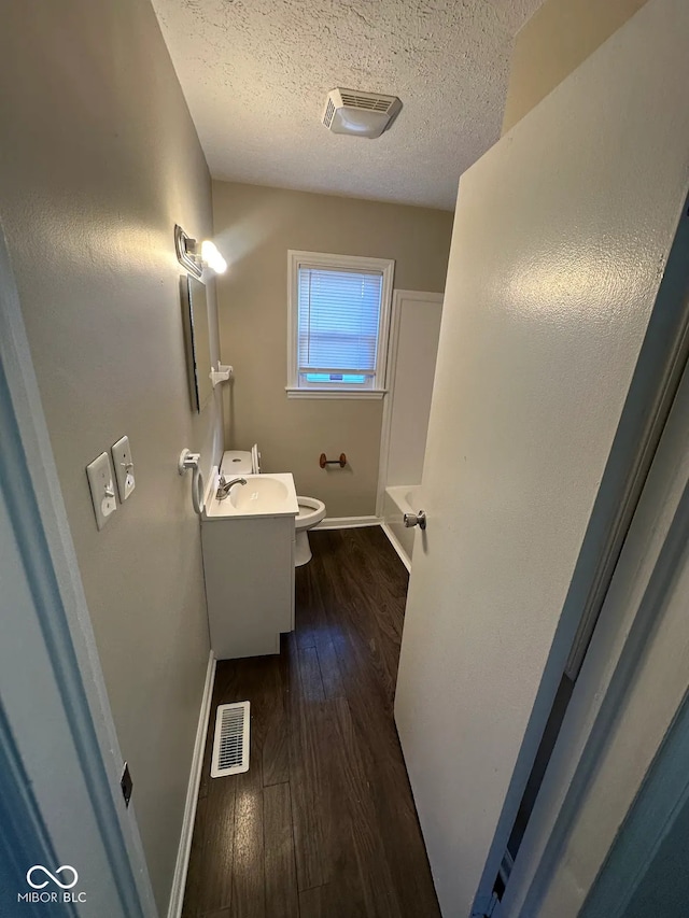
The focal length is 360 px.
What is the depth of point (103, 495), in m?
0.64
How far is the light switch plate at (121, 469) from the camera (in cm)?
73.2
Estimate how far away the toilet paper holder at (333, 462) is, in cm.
290.8
